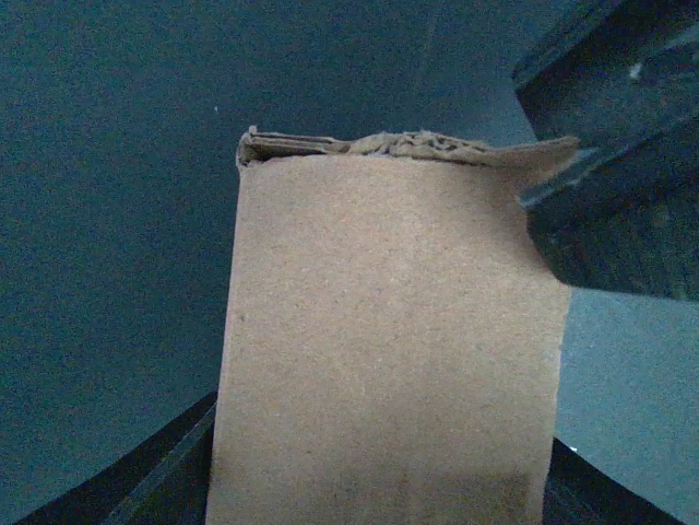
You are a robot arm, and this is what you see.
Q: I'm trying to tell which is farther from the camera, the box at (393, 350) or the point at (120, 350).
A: the point at (120, 350)
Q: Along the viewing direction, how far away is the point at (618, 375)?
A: 6.6 inches
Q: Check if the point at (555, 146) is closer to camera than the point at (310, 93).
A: yes
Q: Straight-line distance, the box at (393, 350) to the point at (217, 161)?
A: 4.6 inches
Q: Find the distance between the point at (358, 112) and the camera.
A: 6.3 inches
